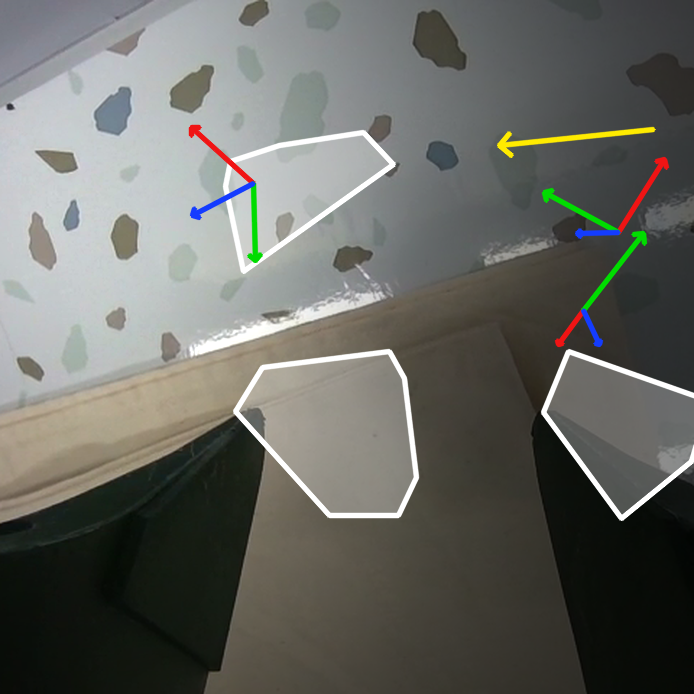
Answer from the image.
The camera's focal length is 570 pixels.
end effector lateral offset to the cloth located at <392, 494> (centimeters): left: 0.2
